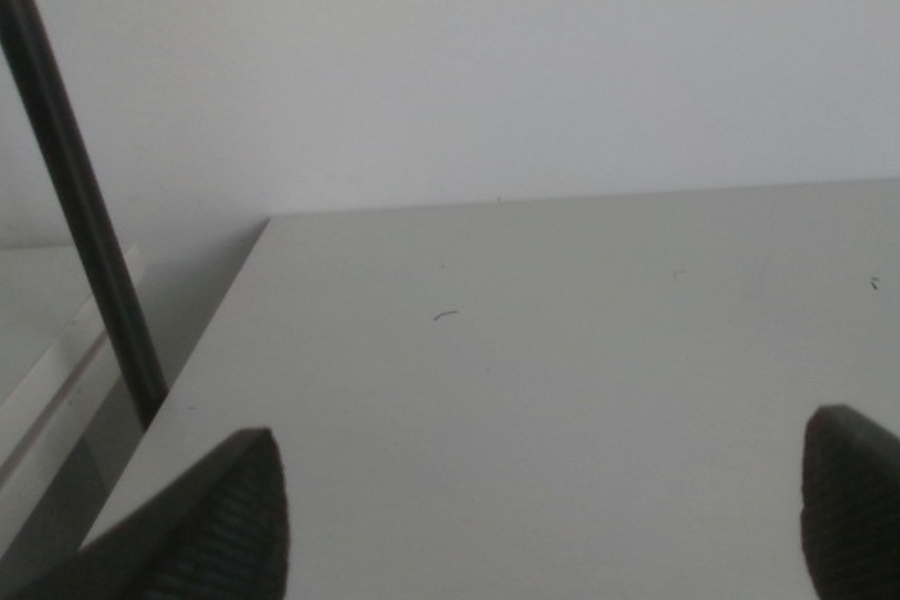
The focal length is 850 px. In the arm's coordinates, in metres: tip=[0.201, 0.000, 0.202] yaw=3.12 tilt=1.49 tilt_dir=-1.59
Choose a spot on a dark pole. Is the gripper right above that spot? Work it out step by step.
Dark pole: at (76, 206)
Where the gripper would land: below the picture
Offset right in the picture ≈ -0.219 m
Offset up in the picture ≈ 0.290 m
Picture right, in the arm's axes = (cos(yaw), sin(yaw)) = (cos(3.12), sin(3.12)) = (-1.000, 0.022)
Picture up, in the arm's axes = (-sin(yaw), cos(yaw)) = (-0.022, -1.000)
Move = offset right × picture right + offset up × picture up = -0.219 × (-1.000, 0.022) + 0.290 × (-0.022, -1.000) = (0.213, -0.295) m
New position = tip + move = (0.201, 0.000) + (0.213, -0.295) = (0.414, -0.295) m
Length of the move = √(0.213² + (-0.295)²) = 0.364 m
Lined up (within 0.02 m)? 0.364 ≥ 0.02, so no
